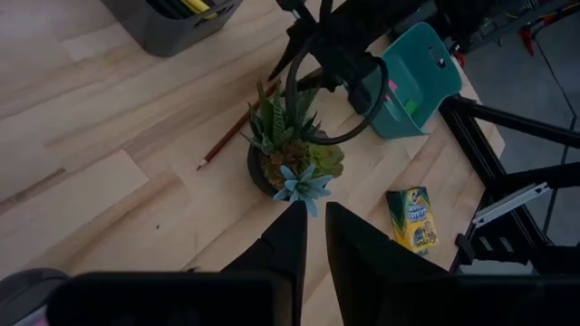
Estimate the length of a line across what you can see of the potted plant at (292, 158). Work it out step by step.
Actual size ~ 11.0 cm
Edge pixels: (287, 200), (300, 93)
Size in pixels = sqrt((300 - 287)**2 + (200 - 93)**2) = 108 px
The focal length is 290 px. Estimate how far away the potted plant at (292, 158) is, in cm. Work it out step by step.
Depth = focal length * actual size / size in pixels = 290 * 11.0 / 108 = 29.5 cm
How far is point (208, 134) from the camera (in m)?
0.348
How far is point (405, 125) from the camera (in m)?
0.444
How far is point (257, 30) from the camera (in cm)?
41.8
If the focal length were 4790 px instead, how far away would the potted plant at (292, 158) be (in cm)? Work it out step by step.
Depth = focal length * actual size / size in pixels = 4790 * 11.0 / 108 = 487.9 cm
